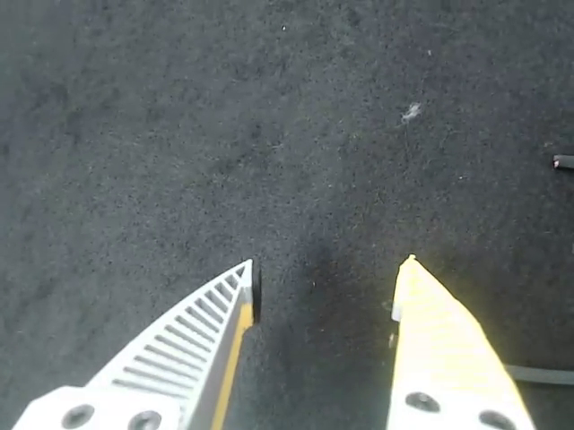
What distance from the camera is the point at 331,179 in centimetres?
15.5

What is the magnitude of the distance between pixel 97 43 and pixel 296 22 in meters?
0.083

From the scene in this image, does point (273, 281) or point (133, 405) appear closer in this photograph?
point (133, 405)

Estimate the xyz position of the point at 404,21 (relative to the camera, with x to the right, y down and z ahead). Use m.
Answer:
(0.049, -0.073, 0.158)

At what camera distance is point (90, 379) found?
0.520 ft

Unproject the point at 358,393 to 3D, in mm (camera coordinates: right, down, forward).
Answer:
(29, 66, 148)

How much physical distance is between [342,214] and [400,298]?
46mm

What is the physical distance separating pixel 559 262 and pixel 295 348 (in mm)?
99

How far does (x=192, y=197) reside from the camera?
160mm

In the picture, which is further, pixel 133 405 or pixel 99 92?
pixel 99 92

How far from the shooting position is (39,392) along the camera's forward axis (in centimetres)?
16.0

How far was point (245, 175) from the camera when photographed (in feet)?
0.522

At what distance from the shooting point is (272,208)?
15.7 cm

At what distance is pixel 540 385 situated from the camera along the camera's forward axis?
14.2cm

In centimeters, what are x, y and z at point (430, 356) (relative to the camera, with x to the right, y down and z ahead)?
(3.4, 3.2, 9.0)

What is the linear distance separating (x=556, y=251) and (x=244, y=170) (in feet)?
0.384

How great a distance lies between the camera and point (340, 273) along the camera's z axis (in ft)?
0.498

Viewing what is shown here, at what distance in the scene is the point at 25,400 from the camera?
0.160 m

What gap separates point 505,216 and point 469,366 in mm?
81

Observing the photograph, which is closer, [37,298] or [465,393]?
[465,393]

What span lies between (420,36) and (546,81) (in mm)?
49
